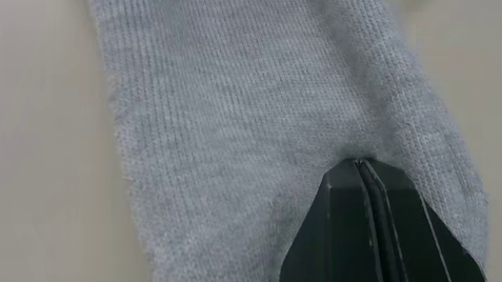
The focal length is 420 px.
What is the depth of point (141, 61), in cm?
8.5
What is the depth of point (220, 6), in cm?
10.1
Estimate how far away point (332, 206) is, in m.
0.067
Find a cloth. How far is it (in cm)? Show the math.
Position in the image: (259, 65)
Endpoints: (119, 147), (415, 57)
Apparent span = sqrt((415 - 119)^2 + (147 - 57)^2) = 309 px
Actual span: about 6.6 cm
Distance = focal length * actual span / apparent span = 420 * 6.6 / 309 = 9.0 cm
